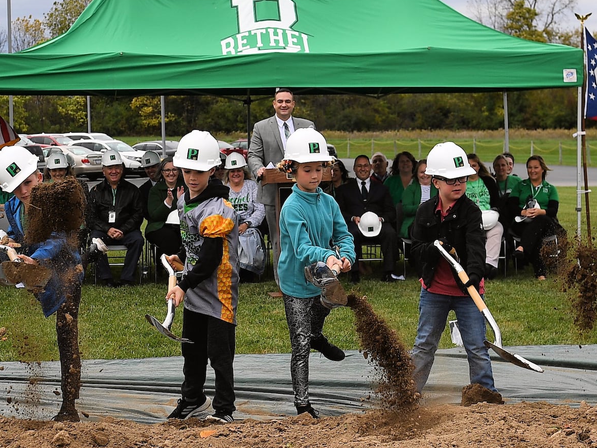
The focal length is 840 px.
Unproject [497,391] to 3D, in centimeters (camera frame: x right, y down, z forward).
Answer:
(123, 104, 515)

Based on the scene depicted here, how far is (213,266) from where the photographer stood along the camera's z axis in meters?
4.75

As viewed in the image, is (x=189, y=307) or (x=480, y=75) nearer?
(x=189, y=307)

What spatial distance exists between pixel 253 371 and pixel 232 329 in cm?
103

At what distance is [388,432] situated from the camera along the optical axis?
14.6 feet

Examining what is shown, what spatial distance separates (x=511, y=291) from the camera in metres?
9.31

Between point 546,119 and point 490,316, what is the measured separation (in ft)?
156

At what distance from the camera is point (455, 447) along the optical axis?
4048 mm

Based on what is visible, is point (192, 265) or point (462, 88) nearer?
point (192, 265)

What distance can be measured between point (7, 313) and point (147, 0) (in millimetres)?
4389

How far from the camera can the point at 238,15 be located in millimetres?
10330

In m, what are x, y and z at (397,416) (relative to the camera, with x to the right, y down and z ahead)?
(0.55, 1.07, 4.64)

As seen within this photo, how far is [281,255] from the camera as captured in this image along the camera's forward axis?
5.07m

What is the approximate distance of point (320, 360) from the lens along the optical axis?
6220mm

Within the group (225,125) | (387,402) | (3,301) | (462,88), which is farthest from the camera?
(225,125)

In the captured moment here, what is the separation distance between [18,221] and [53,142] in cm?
2678

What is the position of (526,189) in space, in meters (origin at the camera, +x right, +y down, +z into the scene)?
(2.86, -0.43, 10.46)

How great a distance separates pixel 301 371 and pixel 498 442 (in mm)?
1339

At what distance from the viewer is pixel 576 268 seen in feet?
20.5

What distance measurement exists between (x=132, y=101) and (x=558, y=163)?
18087 millimetres

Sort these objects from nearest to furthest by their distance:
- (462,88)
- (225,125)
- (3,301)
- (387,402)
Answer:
(387,402), (3,301), (462,88), (225,125)

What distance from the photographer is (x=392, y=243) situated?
10.1 m
